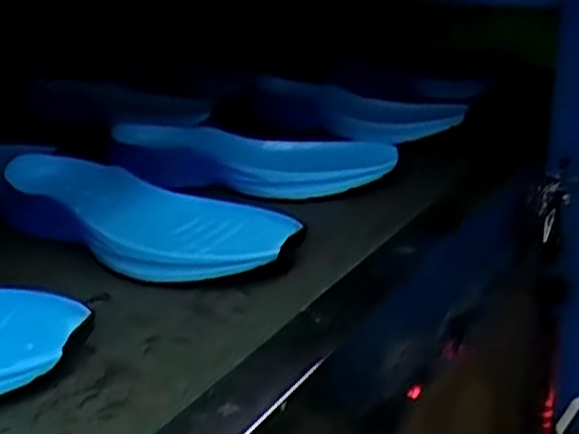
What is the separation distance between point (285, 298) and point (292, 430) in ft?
2.009

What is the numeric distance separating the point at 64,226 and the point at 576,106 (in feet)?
1.390

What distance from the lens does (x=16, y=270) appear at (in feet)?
1.878

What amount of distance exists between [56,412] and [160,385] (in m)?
0.054

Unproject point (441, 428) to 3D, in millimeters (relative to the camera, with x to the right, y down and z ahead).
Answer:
(117, 163, 600)

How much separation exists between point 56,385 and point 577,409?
1.699 ft

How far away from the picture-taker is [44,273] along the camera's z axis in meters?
0.557

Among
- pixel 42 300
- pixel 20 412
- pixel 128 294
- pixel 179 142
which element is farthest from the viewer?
pixel 179 142

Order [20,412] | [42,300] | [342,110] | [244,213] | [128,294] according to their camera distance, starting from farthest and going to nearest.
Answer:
[342,110]
[244,213]
[128,294]
[42,300]
[20,412]

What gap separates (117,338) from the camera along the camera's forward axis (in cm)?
46.5

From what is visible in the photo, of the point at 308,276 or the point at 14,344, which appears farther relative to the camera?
the point at 308,276

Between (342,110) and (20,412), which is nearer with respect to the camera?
(20,412)

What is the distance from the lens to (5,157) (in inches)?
26.88

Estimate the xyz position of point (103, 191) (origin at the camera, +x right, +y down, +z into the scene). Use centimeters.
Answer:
(-14.6, -2.0, 61.6)

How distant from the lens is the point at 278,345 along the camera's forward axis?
436 mm

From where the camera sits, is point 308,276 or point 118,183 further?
point 118,183

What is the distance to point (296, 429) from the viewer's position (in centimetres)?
106.9

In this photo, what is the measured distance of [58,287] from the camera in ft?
1.774

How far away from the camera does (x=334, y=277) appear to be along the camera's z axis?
1.769 feet

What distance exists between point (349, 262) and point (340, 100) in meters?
0.319

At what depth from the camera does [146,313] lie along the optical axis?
0.491 m

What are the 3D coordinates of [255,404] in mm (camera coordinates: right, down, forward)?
(-17, 94, 395)

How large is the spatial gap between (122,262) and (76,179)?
0.413 feet
